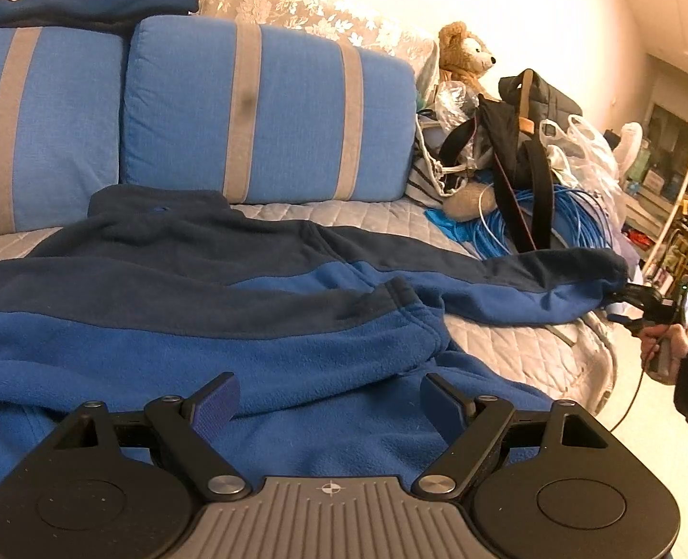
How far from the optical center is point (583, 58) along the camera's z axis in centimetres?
130.1

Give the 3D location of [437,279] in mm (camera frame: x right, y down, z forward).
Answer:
(126, -1, 471)

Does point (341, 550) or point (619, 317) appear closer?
point (341, 550)

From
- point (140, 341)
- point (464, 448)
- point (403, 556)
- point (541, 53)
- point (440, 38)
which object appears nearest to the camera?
point (403, 556)

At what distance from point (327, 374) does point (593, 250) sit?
57.5cm

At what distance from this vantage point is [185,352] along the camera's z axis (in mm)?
277

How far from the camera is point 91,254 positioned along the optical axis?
1.063ft

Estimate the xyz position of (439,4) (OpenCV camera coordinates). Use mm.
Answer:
(297, -837, 819)

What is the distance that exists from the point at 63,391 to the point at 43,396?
1.9cm

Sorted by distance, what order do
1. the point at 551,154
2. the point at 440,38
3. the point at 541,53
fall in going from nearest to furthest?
the point at 551,154, the point at 440,38, the point at 541,53

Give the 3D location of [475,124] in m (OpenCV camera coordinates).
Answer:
(0.304, -0.360, 0.733)

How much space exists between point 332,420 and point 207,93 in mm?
487

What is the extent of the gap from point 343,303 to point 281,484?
1.017 ft

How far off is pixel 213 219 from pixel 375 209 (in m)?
0.357

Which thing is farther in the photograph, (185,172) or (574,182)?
(574,182)

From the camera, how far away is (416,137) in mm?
746

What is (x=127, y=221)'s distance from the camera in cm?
36.2

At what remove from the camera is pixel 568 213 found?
0.659 m

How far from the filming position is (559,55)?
1197 millimetres

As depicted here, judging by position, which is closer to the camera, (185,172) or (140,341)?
(140,341)

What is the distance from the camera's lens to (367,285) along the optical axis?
0.429m

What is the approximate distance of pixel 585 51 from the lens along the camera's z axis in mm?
1290

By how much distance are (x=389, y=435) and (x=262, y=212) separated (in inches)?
17.22
